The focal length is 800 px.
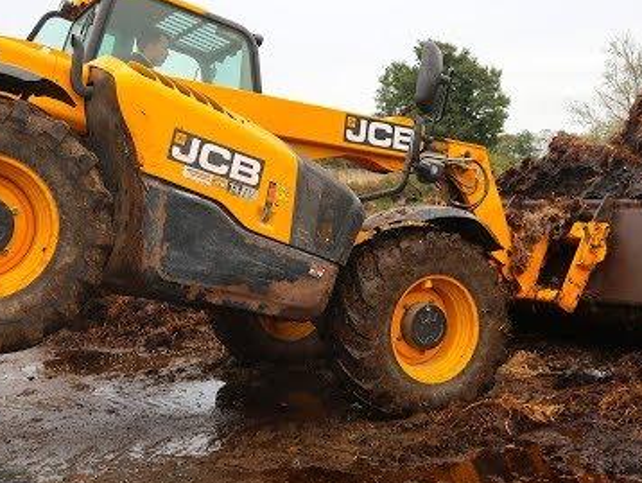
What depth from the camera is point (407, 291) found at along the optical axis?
463 cm

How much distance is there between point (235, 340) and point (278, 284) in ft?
6.15

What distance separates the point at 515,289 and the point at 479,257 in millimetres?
1076

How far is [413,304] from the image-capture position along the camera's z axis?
4.70 meters

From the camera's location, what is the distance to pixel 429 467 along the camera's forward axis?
375 centimetres

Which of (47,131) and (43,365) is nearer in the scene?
(47,131)

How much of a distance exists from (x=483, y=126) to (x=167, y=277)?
18.3m

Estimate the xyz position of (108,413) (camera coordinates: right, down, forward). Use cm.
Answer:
(-126, 102, 471)

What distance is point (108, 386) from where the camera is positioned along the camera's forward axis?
17.9 feet

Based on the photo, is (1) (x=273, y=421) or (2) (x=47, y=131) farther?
(1) (x=273, y=421)

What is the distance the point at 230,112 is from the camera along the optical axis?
14.8 ft

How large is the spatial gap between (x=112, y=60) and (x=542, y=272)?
3.63 m

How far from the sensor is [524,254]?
5.94 meters

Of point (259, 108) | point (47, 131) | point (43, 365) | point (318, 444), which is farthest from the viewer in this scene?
point (43, 365)

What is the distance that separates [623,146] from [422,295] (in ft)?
11.6

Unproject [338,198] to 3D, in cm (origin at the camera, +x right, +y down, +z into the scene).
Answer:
(9, -23, 434)

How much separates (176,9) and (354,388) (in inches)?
101

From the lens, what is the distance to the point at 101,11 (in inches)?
182

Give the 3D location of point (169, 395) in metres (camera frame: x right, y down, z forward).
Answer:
(-1.00, 1.01, 5.24)

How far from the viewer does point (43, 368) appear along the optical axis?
236 inches

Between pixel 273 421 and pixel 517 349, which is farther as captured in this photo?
pixel 517 349

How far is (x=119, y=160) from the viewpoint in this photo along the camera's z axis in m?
3.74

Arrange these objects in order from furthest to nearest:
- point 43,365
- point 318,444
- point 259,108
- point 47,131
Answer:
point 43,365 → point 259,108 → point 318,444 → point 47,131
